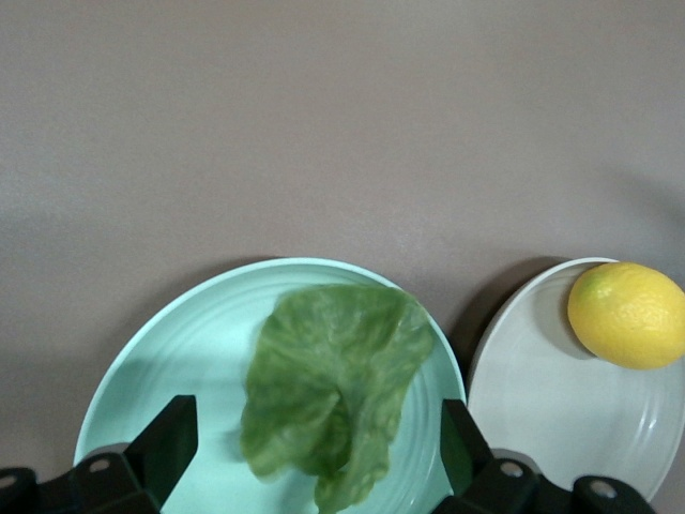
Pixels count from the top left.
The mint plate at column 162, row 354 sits 0.079 m from the gripper's fingertips.
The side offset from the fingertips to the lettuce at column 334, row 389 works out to 0.005 m to the right.
